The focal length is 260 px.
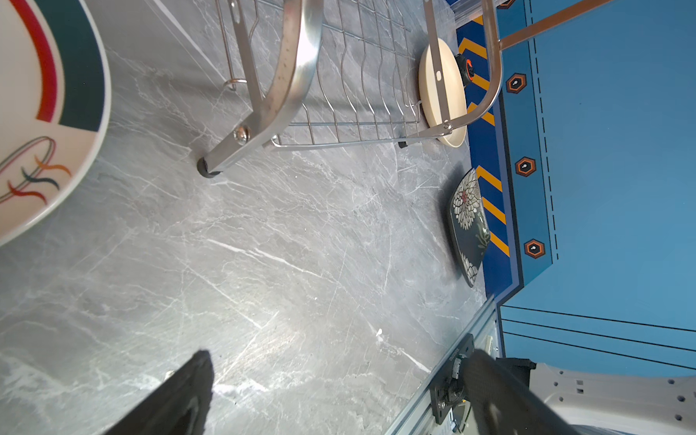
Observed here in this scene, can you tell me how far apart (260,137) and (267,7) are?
196 mm

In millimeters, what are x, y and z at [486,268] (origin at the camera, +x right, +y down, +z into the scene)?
(397, 137, 762)

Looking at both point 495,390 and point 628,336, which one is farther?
point 628,336

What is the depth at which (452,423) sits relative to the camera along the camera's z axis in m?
0.502

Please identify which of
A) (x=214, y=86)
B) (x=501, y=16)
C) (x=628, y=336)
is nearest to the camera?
(x=214, y=86)

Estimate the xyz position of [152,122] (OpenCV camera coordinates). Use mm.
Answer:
(-139, -63, 182)

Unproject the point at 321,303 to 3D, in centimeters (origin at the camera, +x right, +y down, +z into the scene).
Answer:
(-2.9, 8.8, 28.6)

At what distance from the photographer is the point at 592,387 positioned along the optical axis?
351 mm

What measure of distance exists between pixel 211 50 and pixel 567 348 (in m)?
0.909

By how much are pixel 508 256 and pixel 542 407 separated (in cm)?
76.0

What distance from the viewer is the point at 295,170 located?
0.270m

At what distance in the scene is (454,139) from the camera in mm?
563

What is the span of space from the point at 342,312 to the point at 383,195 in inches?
6.47

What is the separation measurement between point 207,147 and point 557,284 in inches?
31.77

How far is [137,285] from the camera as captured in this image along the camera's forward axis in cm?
17.0

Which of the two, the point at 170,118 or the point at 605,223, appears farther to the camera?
the point at 605,223

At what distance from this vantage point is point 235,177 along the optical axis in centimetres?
22.3

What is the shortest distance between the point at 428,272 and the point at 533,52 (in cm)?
57.6

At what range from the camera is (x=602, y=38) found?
0.563 m

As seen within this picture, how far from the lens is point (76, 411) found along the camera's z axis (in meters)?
0.146

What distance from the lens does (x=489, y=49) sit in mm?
323

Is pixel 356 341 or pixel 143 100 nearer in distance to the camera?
pixel 143 100

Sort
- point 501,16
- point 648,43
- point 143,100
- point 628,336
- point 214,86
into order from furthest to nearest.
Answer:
1. point 501,16
2. point 628,336
3. point 648,43
4. point 214,86
5. point 143,100
